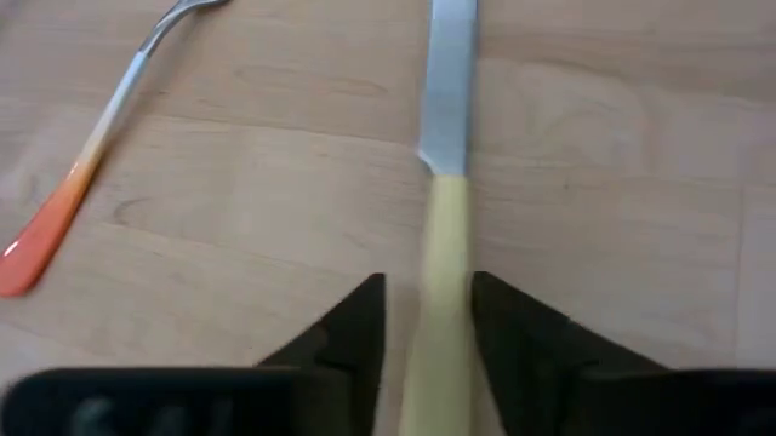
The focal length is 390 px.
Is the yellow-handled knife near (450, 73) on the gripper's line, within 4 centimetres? no
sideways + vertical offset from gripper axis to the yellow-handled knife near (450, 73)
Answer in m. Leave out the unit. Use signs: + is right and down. (0.011, -0.056)
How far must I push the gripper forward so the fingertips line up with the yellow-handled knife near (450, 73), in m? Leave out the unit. 0.050
